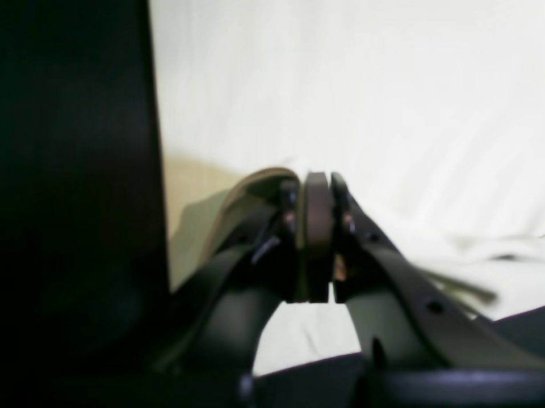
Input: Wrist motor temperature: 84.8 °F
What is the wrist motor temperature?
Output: The wrist motor temperature is 84.8 °F.
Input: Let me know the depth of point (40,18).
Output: The camera is 0.129 metres from point (40,18).
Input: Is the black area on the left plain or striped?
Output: plain
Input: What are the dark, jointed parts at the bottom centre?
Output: the gripper's fingers
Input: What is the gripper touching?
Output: white, cloth-like material
